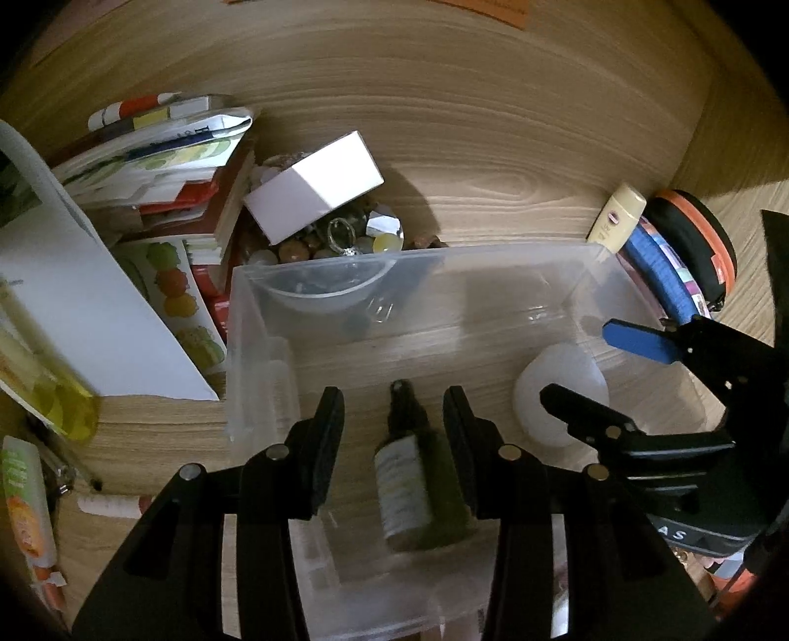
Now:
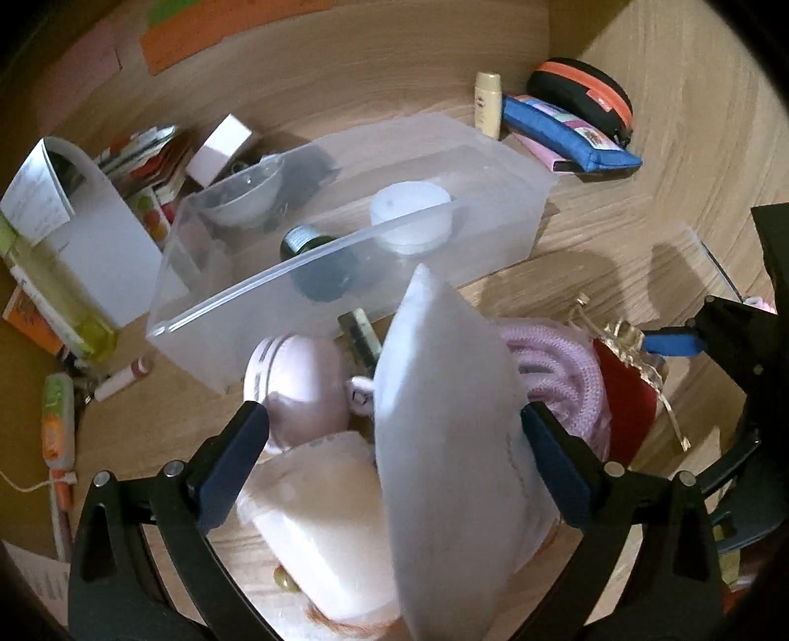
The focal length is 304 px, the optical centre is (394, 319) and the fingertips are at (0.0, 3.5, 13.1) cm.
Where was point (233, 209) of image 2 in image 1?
[317, 302]
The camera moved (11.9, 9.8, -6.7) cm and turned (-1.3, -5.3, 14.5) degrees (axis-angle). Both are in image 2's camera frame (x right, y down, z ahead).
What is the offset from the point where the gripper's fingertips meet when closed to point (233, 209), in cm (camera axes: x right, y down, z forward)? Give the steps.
In image 1: (317, 302)
Lens distortion: too large to triangulate
Estimated depth ~ 24.0 cm
Right of the camera ~ -14.9 cm
Down from the camera ~ -10.2 cm
From the fingertips = (right, down, depth) - fingertips = (-14.9, -10.2, 24.0) - (0.0, 3.5, 13.1) = (-14.9, -13.7, 10.9) cm
Would the fingertips close on that exact spot? no
